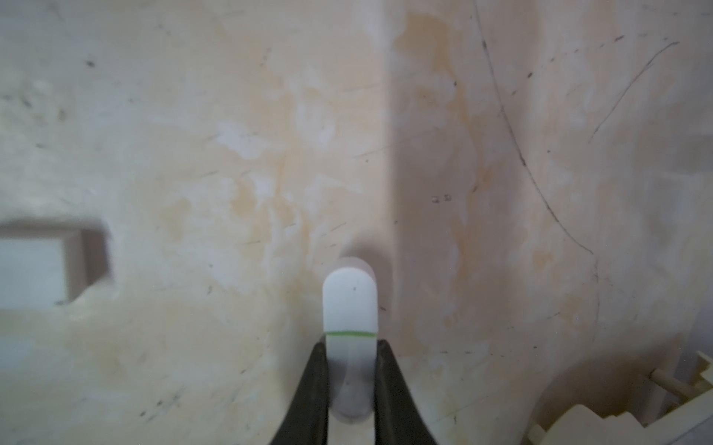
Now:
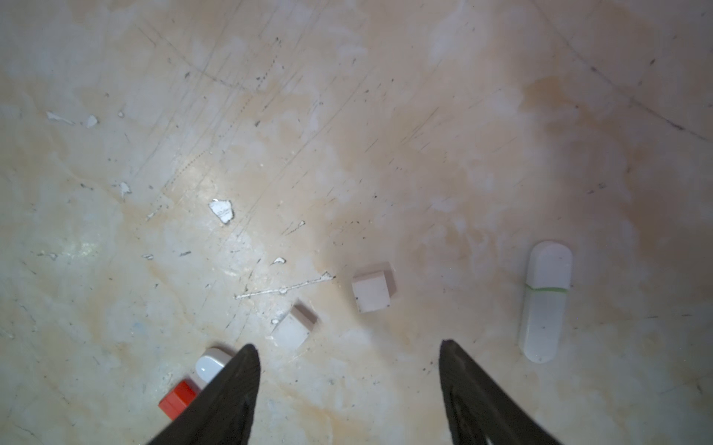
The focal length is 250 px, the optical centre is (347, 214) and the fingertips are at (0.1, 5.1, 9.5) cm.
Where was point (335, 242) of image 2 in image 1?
out of view
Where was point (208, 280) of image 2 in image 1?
out of view
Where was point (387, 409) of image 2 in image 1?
out of view
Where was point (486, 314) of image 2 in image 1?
[271, 333]
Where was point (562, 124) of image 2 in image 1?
[435, 95]
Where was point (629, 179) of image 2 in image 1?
[472, 200]
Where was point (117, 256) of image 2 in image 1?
out of view
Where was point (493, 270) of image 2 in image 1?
[296, 272]
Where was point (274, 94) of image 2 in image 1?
out of view
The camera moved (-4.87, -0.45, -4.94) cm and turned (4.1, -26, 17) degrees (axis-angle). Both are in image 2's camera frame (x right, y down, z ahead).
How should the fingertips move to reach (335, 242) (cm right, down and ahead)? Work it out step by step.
Match in image 1: out of view, so can't triangulate
Depth ≈ 13.4 cm
Right of the camera = (x − centre x) × depth ÷ focal length = (335 − 347) × 13.4 ÷ 250 = -0.6 cm
Down from the camera = (y − centre y) × depth ÷ focal length = (242 − 214) × 13.4 ÷ 250 = 1.5 cm
Offset = (right, down, depth) − fingertips = (-0.6, 1.5, 13.4) − (0.1, 5.1, 9.5) = (-0.7, -3.6, 3.9) cm
Would the fingertips close on that exact spot? no
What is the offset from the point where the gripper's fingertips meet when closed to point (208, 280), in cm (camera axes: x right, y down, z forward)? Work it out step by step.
Match in image 1: out of view, so can't triangulate
Depth ≈ 14.3 cm
Right of the camera ≈ -7.9 cm
Down from the camera ≈ 3.5 cm
Offset = (right, down, depth) − fingertips = (-7.9, 3.5, 14.3) − (0.1, 5.1, 9.5) = (-8.0, -1.6, 4.8) cm
Would the fingertips close on that exact spot? no
